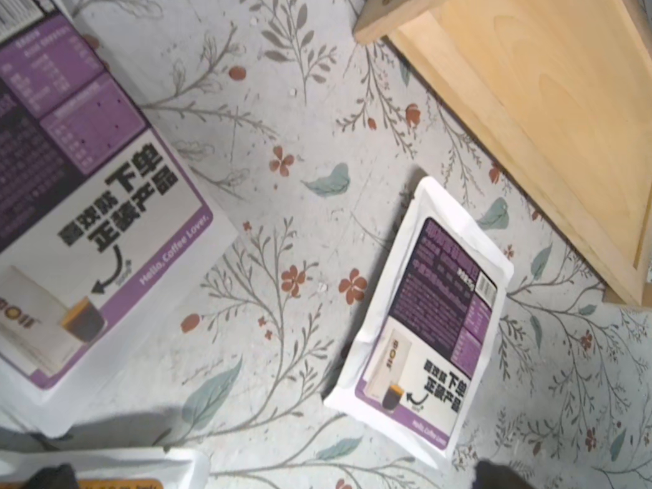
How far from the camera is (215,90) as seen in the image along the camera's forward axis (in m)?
0.163

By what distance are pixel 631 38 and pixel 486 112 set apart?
0.629 feet

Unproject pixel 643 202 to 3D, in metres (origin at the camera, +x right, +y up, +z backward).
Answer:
(0.238, 0.030, -0.358)

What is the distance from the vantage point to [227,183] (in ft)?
0.546

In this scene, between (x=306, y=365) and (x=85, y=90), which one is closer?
(x=85, y=90)

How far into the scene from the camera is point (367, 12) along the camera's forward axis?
20.4 centimetres

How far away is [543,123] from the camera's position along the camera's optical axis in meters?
0.269

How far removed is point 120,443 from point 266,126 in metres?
0.128

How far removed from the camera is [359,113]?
8.24 inches

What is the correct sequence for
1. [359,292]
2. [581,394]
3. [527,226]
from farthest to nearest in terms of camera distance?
[581,394], [527,226], [359,292]

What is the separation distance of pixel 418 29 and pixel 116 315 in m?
0.173

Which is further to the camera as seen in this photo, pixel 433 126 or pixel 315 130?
pixel 433 126

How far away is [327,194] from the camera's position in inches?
7.81

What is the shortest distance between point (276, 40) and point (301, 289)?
0.333 feet

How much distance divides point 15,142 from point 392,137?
0.168m

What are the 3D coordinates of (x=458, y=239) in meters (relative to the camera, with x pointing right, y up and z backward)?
(0.070, 0.002, -0.241)

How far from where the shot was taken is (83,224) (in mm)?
121

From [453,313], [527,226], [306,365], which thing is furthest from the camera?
[527,226]

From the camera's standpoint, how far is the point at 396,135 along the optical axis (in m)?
0.226

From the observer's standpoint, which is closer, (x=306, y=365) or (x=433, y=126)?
(x=306, y=365)

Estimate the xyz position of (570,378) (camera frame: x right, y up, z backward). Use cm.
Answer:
(17.9, -9.4, -34.0)

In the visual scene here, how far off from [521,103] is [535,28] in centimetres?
4.5

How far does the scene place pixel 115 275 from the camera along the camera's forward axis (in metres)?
0.129
